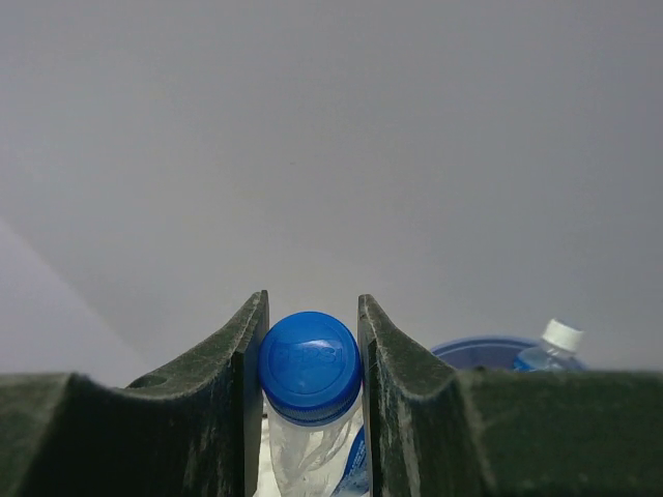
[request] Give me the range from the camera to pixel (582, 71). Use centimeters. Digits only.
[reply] 41
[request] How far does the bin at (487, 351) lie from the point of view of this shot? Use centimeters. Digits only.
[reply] 46
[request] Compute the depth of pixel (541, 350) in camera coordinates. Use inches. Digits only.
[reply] 15
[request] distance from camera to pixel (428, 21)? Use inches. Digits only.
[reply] 16
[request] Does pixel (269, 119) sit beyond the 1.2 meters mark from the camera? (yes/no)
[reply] No.
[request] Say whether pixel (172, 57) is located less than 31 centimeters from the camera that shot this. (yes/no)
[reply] No.
